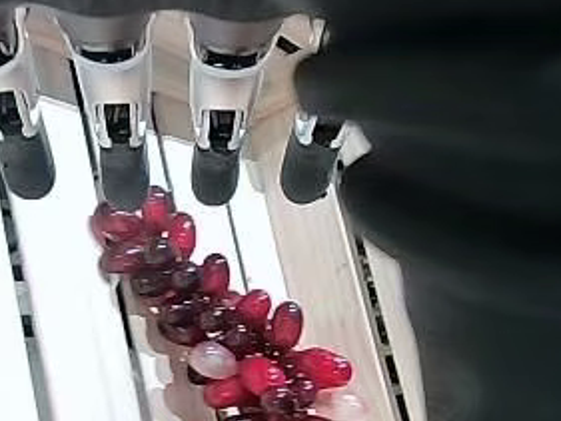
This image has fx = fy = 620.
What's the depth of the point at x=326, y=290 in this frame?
20.5in
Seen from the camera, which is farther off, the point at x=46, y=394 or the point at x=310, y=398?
the point at x=310, y=398
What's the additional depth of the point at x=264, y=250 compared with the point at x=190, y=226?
5.2in
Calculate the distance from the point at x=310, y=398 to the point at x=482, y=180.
11.7in
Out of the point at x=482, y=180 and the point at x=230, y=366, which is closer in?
the point at x=482, y=180
